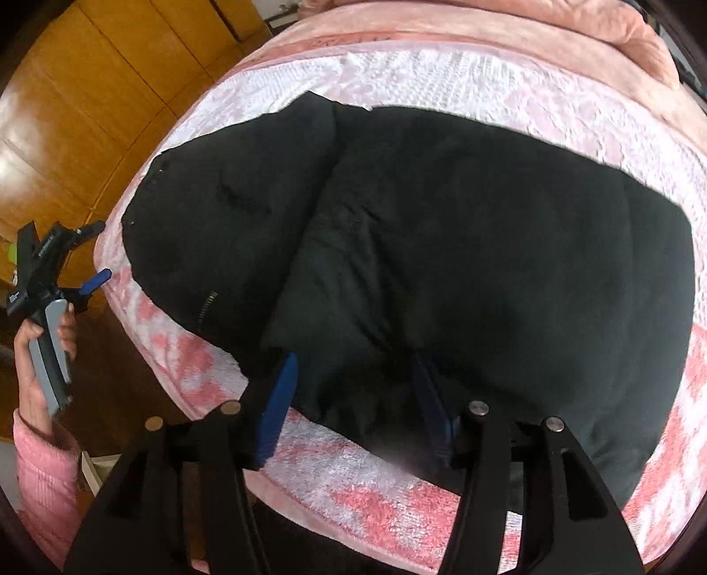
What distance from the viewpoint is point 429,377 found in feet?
0.332

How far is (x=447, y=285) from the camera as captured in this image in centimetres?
14.8

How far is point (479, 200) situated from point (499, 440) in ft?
0.439

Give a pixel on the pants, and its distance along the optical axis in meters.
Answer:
[442,248], 0.152 meters

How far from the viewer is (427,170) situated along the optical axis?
0.165m

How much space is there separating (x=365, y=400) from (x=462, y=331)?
6.6cm

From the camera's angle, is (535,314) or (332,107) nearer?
(535,314)

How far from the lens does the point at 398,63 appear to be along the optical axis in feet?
1.075

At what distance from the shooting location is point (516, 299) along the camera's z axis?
0.419 ft

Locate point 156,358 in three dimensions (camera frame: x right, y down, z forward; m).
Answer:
(-0.234, 0.078, 0.252)

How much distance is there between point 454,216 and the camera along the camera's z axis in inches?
5.99

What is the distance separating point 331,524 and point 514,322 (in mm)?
181

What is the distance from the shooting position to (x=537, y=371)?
116 millimetres

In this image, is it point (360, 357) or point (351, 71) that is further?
point (351, 71)

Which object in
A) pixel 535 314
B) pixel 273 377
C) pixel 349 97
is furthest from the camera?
pixel 349 97

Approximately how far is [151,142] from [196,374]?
1742 millimetres

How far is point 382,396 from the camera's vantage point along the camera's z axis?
145 mm

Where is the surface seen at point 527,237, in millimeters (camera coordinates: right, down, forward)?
(97, -31, 132)
